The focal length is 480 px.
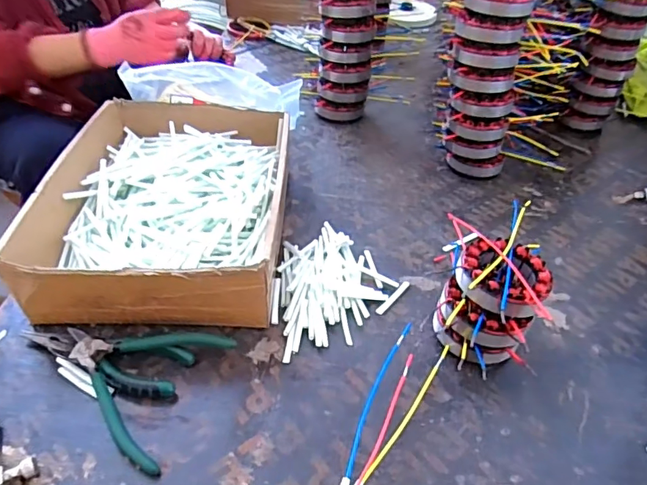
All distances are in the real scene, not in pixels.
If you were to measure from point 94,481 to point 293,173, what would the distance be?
450 millimetres

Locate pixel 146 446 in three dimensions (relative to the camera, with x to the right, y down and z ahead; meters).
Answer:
(-0.144, 0.166, 0.406)

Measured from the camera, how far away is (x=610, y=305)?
1.764ft

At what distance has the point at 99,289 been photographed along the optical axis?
17.69 inches

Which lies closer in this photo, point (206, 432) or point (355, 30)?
point (206, 432)

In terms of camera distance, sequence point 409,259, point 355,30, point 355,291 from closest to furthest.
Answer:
point 355,291
point 409,259
point 355,30

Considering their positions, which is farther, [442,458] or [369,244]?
[369,244]

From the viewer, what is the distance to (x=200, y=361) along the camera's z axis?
46.7 centimetres

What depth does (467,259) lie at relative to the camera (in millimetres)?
444

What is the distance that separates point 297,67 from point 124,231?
611 millimetres

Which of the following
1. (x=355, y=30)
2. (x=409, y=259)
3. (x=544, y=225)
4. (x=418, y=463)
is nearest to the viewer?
(x=418, y=463)

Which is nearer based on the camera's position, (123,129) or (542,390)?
(542,390)

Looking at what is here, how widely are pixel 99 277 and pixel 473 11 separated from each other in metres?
0.532

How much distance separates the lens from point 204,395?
0.443 metres

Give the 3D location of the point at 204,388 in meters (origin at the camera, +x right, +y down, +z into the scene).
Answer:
(-0.107, 0.132, 0.448)

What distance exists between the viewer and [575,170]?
745mm

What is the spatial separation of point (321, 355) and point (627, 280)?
38.8cm

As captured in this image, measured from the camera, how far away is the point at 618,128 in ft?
2.865

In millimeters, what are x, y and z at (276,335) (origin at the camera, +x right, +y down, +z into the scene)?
(-47, 94, 493)

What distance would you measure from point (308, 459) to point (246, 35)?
935mm

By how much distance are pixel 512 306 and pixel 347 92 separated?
50.2 cm

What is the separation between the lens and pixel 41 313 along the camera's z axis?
48.1 centimetres

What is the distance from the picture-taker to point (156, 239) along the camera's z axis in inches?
21.30
